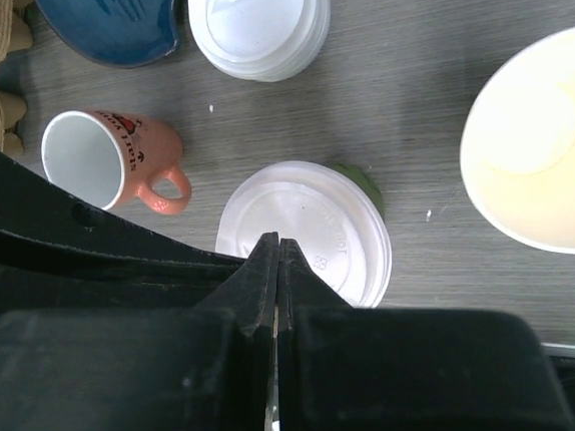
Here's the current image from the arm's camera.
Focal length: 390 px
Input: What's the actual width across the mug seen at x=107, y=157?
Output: To grasp the mug seen at x=107, y=157, the gripper must open about 6.3 centimetres.
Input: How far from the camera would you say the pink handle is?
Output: The camera sees the pink handle at a depth of 26.8 centimetres.
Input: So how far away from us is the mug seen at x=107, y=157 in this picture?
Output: The mug seen at x=107, y=157 sits 30.9 centimetres from the camera.
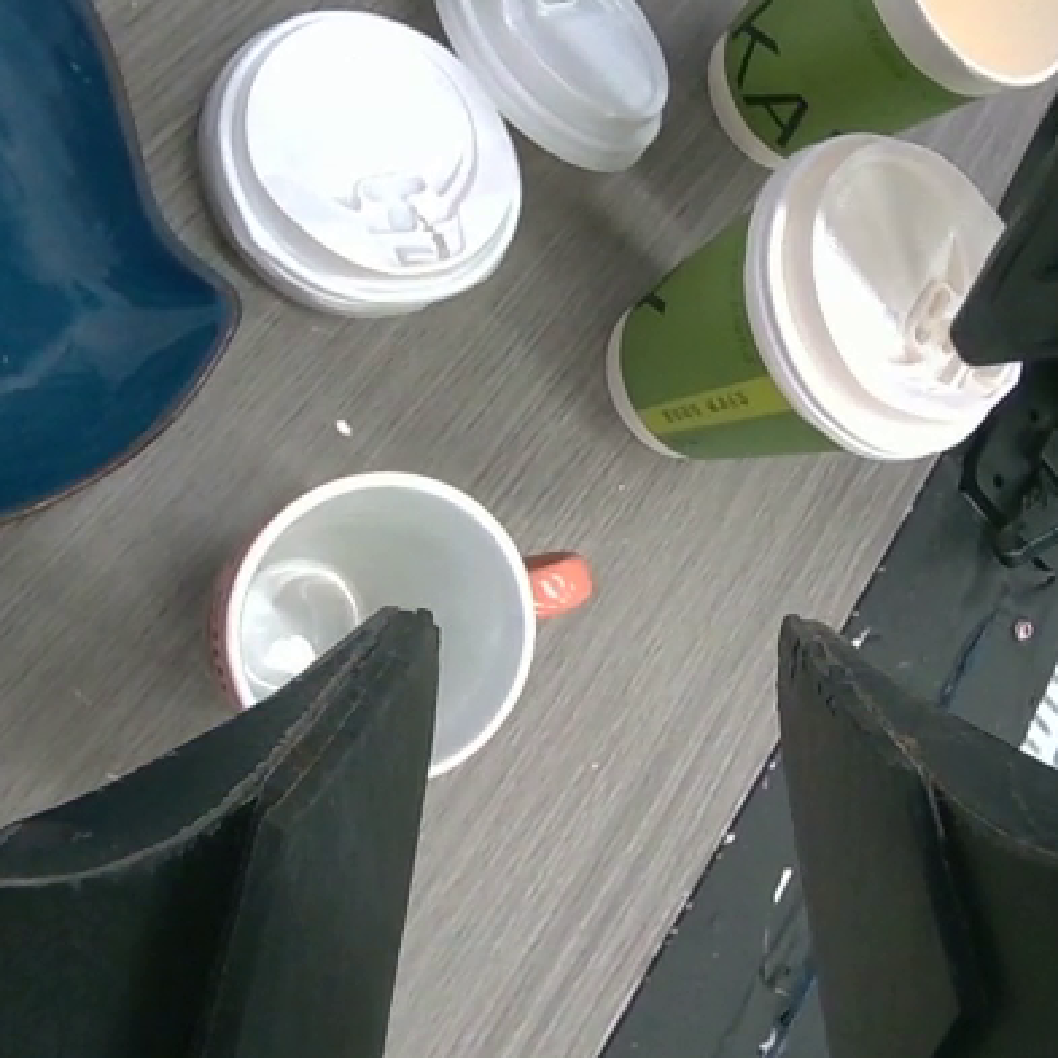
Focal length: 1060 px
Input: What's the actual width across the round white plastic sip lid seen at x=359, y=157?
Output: To grasp the round white plastic sip lid seen at x=359, y=157, the gripper must open about 8.6 centimetres.
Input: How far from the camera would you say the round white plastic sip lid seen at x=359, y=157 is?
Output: The camera sees the round white plastic sip lid seen at x=359, y=157 at a depth of 29.7 centimetres.
